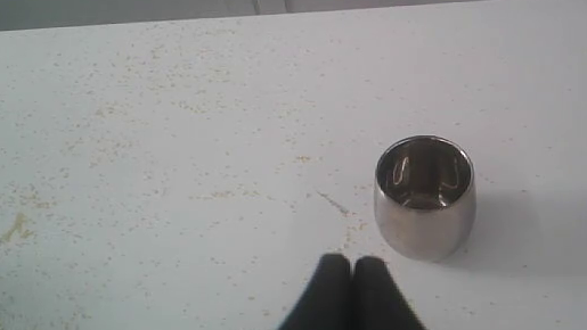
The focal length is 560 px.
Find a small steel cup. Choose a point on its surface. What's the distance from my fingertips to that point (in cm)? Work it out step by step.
Where the fingertips would meet: at (349, 298), depth ≈ 12.0 cm
Small steel cup: at (425, 173), depth ≈ 45.2 cm
Ahead = object depth − fingertip depth = 45.2 − 12.0 = 33.2 cm
Right of the fingertips ≈ 6.0 cm
Down from the fingertips ≈ -1.2 cm
Straight-line distance = √(ahead² + right² + down²) = √(33.2² + 6.0² + (-1.2)²) = 33.8 cm
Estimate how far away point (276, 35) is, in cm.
65.5
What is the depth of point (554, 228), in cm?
44.4
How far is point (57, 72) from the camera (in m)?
0.658
